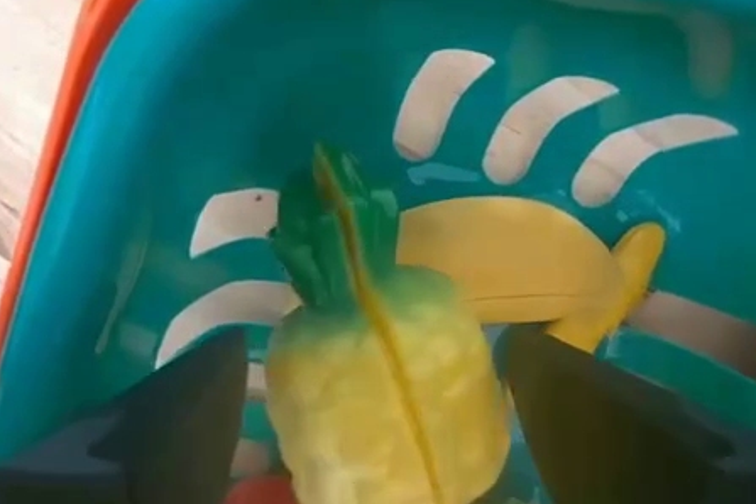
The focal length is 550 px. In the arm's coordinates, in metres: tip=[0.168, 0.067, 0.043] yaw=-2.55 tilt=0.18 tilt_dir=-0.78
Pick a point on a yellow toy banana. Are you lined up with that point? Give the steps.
Yellow toy banana: pixel (516, 264)
Going straight down, the gripper lands at: (386, 342)
Error right in the image ≈ 0.032 m
Error up in the image ≈ 0.011 m
Image right, in the arm's axes = (cos(yaw), sin(yaw)) = (cos(-2.55), sin(-2.55)) = (-0.830, -0.558)
Image up, in the arm's axes = (-sin(yaw), cos(yaw)) = (0.558, -0.830)
Move = error right · image right + error up · image up = 0.032 · (-0.830, -0.558) + 0.011 · (0.558, -0.830) = (-0.020, -0.027) m
Target = tip + move = (0.168, 0.067) + (-0.020, -0.027) = (0.148, 0.040) m
Distance to move = √((-0.020)² + (-0.027)²) = 0.034 m
Lined up (within 0.02 m)? 0.034 ≥ 0.02, so no
